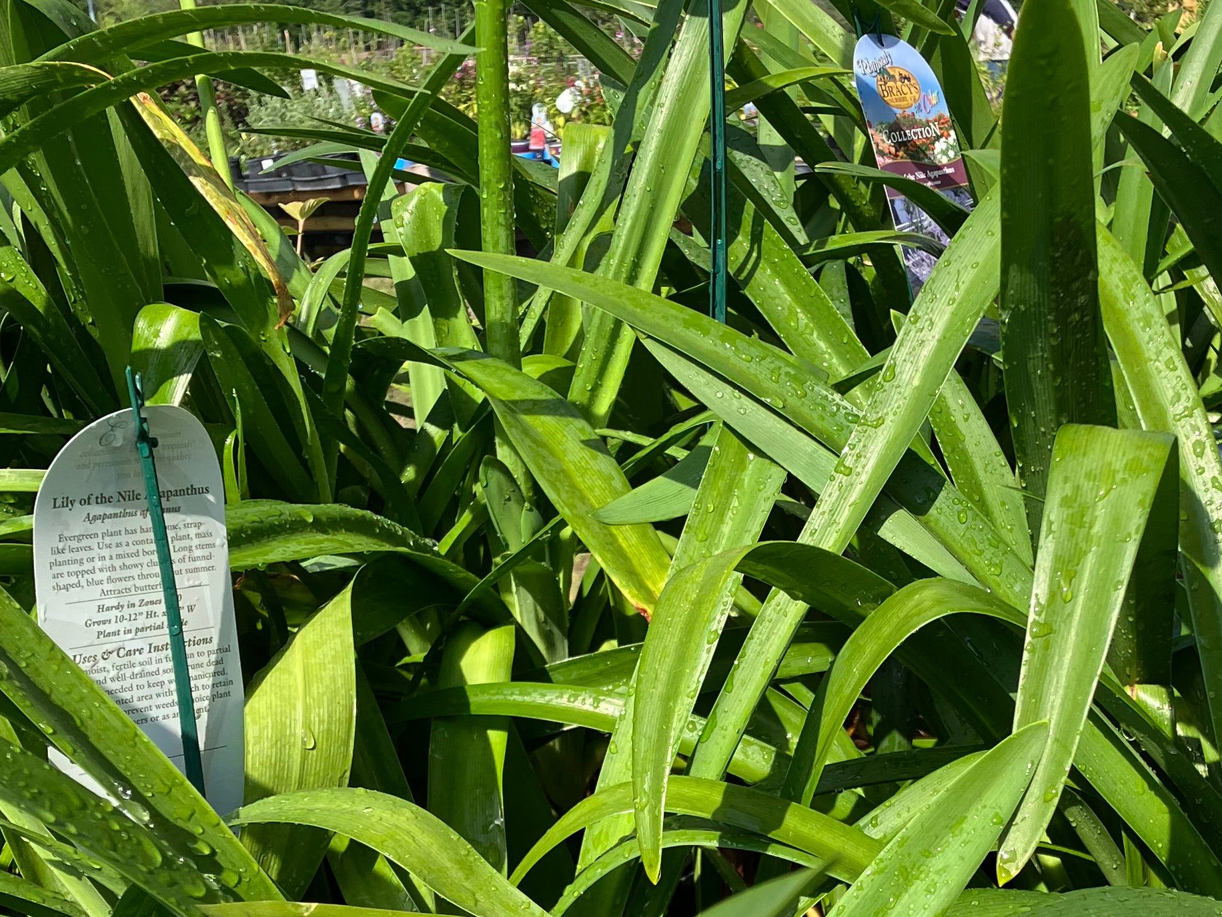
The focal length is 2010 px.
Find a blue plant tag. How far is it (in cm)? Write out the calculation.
Position in the image: (912, 145)
Edge pixels: (874, 32), (923, 285)
Span in the image = sqrt((923 - 874)**2 + (285 - 32)**2) = 258 px
Actual span ~ 11.6 cm
Depth = focal length * actual span / span in the image = 2010 * 11.6 / 258 = 90.4 cm
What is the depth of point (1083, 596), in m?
0.51
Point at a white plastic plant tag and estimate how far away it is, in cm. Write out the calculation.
Position in the image: (127, 589)
Edge pixels: (100, 422), (224, 815)
Span in the image = sqrt((224 - 100)**2 + (815 - 422)**2) = 412 px
Actual span ~ 12.4 cm
Depth = focal length * actual span / span in the image = 2010 * 12.4 / 412 = 60.5 cm
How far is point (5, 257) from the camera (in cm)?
79.4
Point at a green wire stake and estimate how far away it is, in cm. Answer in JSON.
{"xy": [714, 40], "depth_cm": 78.4}
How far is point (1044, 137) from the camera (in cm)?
53.9
